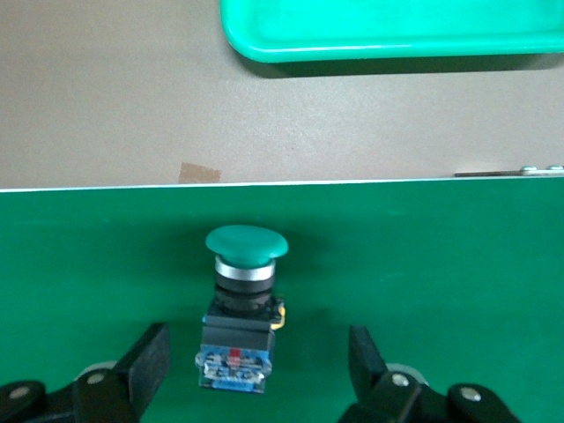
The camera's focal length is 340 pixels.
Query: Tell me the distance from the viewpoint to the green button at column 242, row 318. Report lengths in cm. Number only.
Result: 15.3
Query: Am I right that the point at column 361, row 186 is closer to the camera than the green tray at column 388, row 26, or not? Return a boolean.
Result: True
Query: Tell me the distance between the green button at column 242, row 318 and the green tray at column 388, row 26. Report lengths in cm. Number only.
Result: 21.5
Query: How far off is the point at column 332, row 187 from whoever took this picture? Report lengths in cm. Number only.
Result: 17.8
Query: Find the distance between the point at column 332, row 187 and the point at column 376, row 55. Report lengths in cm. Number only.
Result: 10.0
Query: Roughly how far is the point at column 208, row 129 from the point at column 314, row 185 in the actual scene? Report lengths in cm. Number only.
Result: 10.7
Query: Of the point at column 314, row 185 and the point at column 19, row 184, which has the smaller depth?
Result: point at column 314, row 185
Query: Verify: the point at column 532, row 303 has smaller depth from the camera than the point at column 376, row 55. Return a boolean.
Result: True
